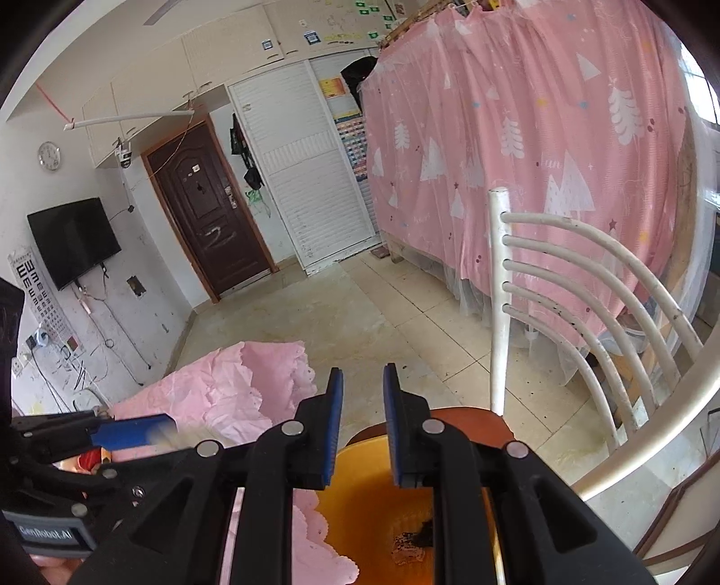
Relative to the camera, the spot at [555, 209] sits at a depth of 72.2 centimeters.
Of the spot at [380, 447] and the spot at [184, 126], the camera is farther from the spot at [184, 126].
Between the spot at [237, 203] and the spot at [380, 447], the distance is 304.1 centimeters.
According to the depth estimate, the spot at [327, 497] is 30.9 centimeters from the camera.
